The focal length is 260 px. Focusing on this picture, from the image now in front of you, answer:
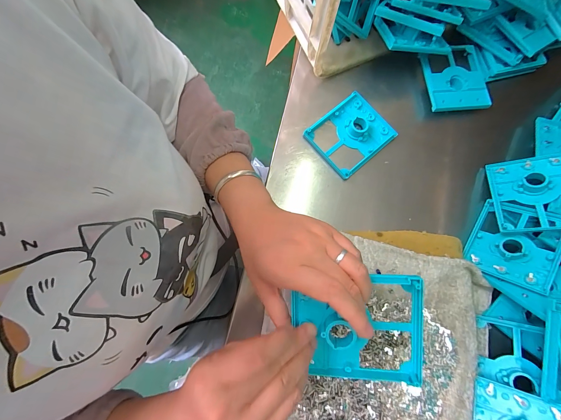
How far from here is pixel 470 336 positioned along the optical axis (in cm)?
33.9

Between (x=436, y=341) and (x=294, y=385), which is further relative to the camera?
(x=436, y=341)

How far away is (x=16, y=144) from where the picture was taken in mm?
148

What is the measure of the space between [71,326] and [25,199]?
93mm

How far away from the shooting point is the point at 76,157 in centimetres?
17.4

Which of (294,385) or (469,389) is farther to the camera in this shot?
(469,389)

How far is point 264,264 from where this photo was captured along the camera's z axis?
222 millimetres

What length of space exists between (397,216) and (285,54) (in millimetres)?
1113

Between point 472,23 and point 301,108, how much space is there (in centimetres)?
30.6

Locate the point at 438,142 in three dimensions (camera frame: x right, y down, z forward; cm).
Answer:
(25.2, -10.7, 42.2)

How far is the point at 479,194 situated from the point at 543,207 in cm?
7.5

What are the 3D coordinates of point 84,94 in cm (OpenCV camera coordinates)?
(-12.6, -7.4, 17.0)

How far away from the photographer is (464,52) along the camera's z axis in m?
0.45

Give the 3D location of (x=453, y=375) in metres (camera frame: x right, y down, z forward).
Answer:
(0.213, 0.204, 0.326)

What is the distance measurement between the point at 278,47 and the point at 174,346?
0.96 m

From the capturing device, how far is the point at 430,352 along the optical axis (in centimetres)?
32.9

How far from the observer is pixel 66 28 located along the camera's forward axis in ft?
0.51

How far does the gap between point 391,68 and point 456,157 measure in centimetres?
18.2

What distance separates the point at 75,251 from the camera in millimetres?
188

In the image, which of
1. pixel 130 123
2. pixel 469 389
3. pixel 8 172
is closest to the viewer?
pixel 8 172

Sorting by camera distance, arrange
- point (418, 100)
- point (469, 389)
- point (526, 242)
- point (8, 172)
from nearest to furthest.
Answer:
point (8, 172) < point (469, 389) < point (526, 242) < point (418, 100)

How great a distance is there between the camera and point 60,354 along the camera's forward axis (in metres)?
0.18

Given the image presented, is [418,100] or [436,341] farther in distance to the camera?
[418,100]
